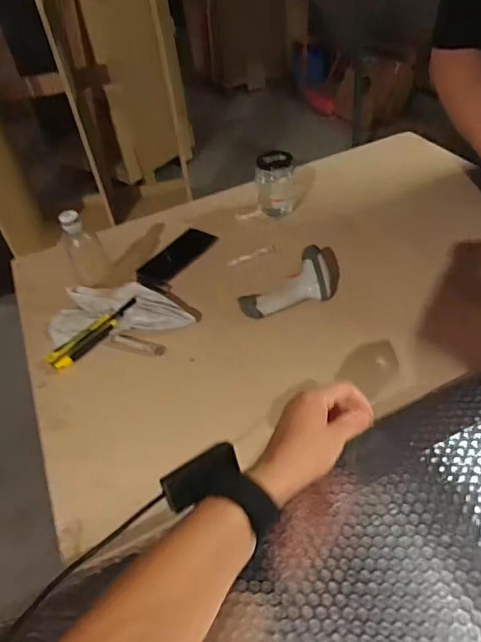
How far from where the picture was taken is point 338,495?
47.9cm

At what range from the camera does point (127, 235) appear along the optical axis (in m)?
1.009

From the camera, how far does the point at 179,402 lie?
699 millimetres

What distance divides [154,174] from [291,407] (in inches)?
97.62

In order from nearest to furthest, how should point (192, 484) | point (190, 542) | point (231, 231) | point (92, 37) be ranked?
point (190, 542) < point (192, 484) < point (231, 231) < point (92, 37)

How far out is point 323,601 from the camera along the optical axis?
413mm

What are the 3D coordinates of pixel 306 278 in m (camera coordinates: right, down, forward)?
(0.109, -0.070, 0.786)

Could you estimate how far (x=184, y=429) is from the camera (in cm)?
67.6

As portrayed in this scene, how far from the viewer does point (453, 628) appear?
38.9 centimetres

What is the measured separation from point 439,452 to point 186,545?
0.302m

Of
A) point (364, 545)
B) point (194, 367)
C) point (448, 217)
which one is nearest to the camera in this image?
point (364, 545)

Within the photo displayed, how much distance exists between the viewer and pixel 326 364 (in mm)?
816

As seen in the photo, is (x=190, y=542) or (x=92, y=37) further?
(x=92, y=37)

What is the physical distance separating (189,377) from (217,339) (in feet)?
0.278

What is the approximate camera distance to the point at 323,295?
0.773 m

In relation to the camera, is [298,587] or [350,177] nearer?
[298,587]

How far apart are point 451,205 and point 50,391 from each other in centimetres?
95.4

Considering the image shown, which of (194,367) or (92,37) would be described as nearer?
(194,367)

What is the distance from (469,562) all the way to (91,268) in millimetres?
690

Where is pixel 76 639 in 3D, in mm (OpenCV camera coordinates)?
(-98, 191, 284)

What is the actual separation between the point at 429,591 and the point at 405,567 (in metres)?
0.025

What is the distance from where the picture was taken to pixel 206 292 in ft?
2.783

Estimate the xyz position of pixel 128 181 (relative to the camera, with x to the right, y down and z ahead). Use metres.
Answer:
(-0.613, -0.761, 2.599)
